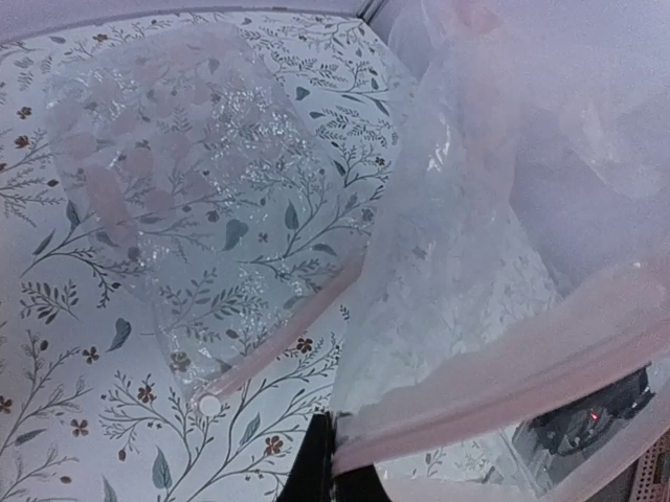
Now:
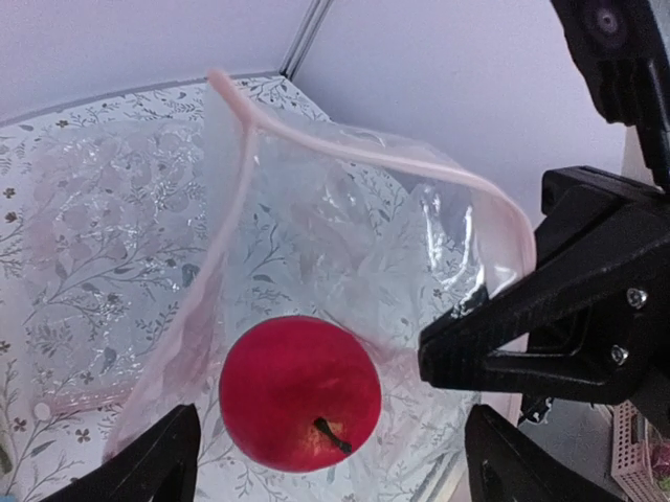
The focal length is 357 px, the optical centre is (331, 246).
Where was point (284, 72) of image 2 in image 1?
[361, 15]
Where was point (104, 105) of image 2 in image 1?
[153, 22]
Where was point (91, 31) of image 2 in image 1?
out of view
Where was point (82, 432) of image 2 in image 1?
[80, 423]
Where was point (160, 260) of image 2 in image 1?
[201, 212]
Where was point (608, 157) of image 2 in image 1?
out of view
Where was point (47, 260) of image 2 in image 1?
[58, 199]
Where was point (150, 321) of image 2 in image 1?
[179, 290]
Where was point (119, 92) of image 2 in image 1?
[173, 10]
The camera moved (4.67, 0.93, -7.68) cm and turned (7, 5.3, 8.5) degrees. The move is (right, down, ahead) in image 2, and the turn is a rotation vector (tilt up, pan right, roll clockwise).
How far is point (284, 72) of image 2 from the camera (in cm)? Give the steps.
Same point in image 1: (361, 15)
Lens distortion: too large to triangulate
Estimated depth ≈ 79.3 cm
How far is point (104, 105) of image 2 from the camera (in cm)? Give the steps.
Same point in image 1: (153, 22)
Lens distortion: too large to triangulate
Estimated depth ≈ 45.4 cm
